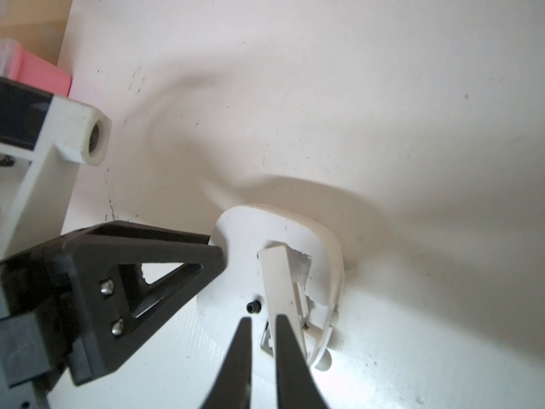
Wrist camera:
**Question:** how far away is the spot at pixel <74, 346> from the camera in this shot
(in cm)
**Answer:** The spot at pixel <74, 346> has a depth from the camera of 10.4 cm.

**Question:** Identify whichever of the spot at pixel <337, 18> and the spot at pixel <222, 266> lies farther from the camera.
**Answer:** Of the spot at pixel <337, 18> and the spot at pixel <222, 266>, the more remote from the camera is the spot at pixel <337, 18>.

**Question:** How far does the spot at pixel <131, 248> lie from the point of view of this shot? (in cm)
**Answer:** The spot at pixel <131, 248> lies at roughly 11.5 cm from the camera.

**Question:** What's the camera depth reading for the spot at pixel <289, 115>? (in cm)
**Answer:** The spot at pixel <289, 115> is at a depth of 17.8 cm.

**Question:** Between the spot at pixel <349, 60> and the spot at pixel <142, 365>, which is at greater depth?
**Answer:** As for the spot at pixel <349, 60> and the spot at pixel <142, 365>, the farther away is the spot at pixel <142, 365>.

